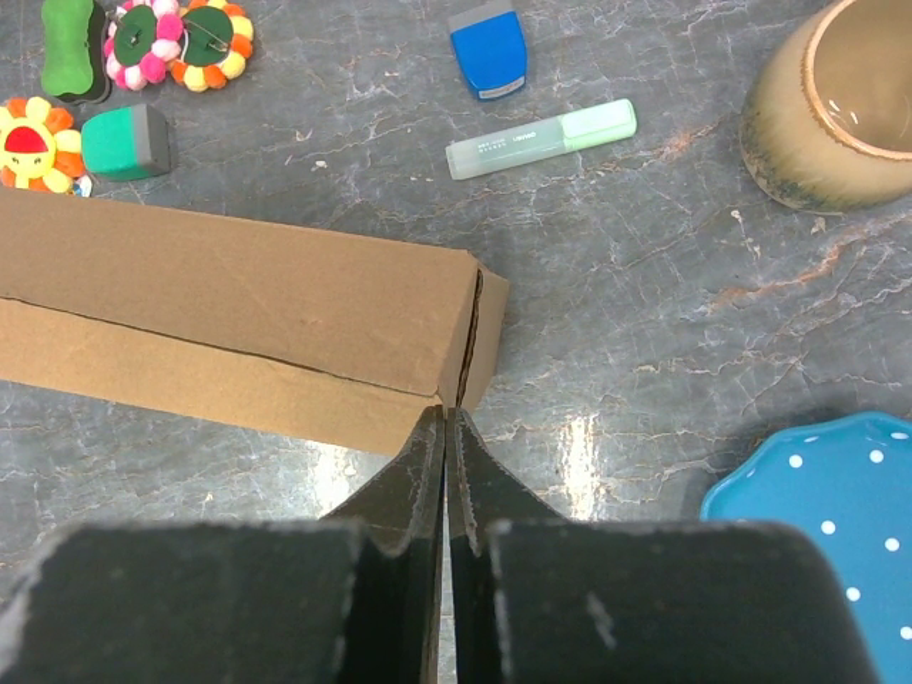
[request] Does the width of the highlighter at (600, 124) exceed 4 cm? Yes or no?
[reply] No
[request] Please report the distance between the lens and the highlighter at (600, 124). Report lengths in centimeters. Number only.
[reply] 33.5
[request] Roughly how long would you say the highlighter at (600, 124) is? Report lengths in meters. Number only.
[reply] 0.115
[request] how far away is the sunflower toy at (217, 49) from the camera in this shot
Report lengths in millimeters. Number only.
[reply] 367
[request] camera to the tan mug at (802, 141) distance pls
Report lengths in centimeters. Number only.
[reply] 26.2
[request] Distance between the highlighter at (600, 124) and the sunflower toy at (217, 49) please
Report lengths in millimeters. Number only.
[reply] 256
